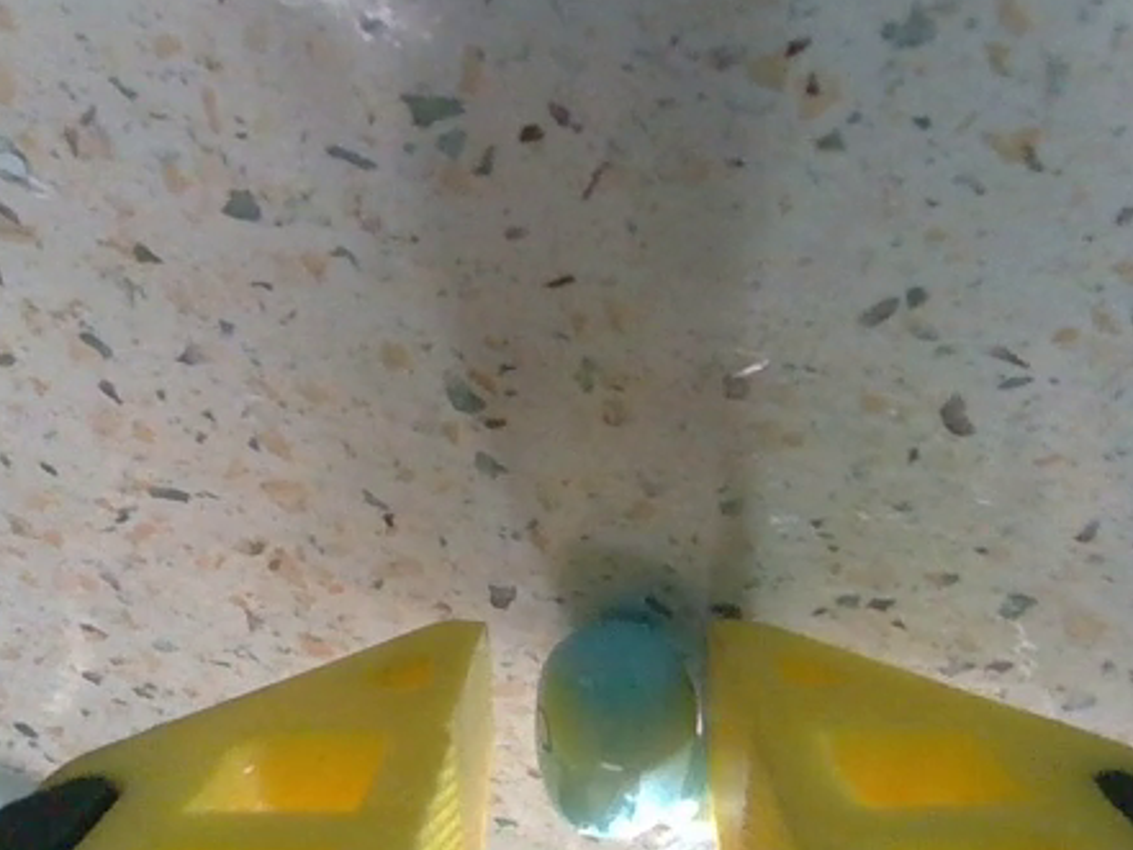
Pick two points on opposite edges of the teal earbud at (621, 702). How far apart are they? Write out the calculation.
True size ~ 2.1 cm
Edges: (619, 602), (624, 838)
Apparent size = sqrt((624 - 619)**2 + (838 - 602)**2) = 236 px
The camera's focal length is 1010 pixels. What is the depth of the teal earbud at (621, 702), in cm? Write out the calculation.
Distance = focal length * true size / apparent size = 1010 * 2.1 / 236 = 9.0 cm
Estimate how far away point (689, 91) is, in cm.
6.5
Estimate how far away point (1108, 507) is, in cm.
7.9
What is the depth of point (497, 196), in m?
0.07
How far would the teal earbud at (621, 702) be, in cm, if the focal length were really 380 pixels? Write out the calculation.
Distance = focal length * true size / apparent size = 380 * 2.1 / 236 = 3.4 cm
